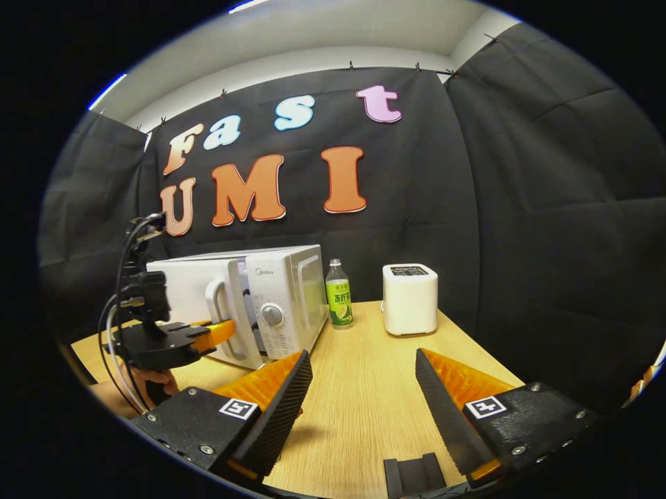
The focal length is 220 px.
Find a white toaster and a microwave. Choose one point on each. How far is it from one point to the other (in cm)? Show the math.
White toaster: at (409, 298), depth ≈ 46.5 cm
Microwave: at (288, 291), depth ≈ 35.9 cm
Offset in the image plane ≈ 23.3 cm
Depth offset = 46.5 - 35.9 = 10.6 cm
Total distance = sqrt(offset in the image plane^2 + depth offset^2) = sqrt(23.3^2 + 10.6^2) = 25.6 cm
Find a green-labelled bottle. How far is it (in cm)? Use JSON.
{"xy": [338, 294], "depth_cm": 56.1}
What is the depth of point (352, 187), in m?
0.786
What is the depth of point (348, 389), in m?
0.299
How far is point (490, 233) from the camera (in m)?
0.727
